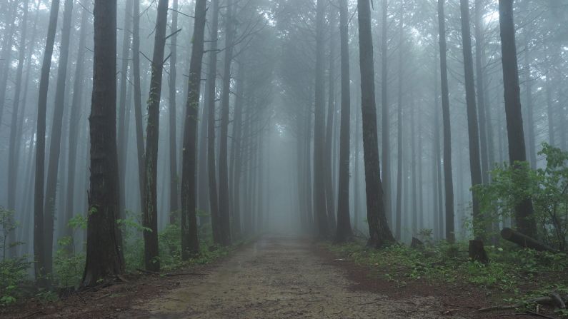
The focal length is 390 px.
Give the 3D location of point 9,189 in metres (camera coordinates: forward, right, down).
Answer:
(23.41, -16.63, 1.82)

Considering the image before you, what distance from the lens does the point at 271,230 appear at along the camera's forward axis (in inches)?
1766

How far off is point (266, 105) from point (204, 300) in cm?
2296

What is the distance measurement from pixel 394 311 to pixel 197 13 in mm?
10472

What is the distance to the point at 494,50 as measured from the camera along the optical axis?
22359 mm

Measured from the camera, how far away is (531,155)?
2389 cm

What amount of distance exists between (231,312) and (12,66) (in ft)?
116

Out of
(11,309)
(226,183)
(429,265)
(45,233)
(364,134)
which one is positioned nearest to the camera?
(11,309)

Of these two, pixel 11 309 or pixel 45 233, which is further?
pixel 45 233

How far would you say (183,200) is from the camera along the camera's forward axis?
10.9m

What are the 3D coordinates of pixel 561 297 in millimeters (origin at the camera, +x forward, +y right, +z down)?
(4246, 3057, 1524)

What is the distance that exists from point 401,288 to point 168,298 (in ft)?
11.5

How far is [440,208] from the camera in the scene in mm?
26469

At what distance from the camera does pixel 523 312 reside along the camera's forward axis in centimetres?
408

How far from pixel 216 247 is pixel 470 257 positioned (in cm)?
940

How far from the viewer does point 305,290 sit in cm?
602

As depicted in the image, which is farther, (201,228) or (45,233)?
(201,228)

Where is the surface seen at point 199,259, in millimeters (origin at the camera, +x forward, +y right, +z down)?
(10727, -2342, 2779)

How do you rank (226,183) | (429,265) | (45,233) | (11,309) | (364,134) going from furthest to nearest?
(226,183)
(45,233)
(364,134)
(429,265)
(11,309)

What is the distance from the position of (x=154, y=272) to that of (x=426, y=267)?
533 centimetres

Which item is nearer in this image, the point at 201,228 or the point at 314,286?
the point at 314,286

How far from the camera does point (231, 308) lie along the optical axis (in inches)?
187

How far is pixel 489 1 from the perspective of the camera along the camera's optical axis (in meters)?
19.1
